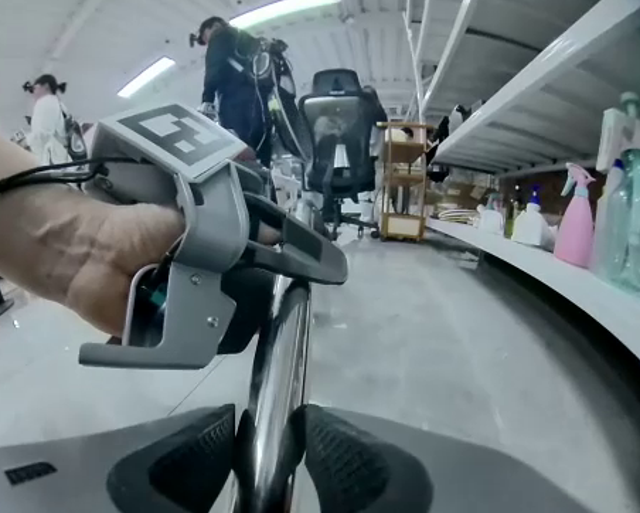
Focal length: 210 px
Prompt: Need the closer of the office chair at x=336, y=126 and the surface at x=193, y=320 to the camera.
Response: The surface at x=193, y=320.

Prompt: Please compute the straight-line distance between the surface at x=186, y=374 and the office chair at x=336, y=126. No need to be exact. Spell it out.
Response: One hundred sixty-one centimetres.

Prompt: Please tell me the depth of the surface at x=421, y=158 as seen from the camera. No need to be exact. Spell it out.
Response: One hundred forty-nine centimetres.

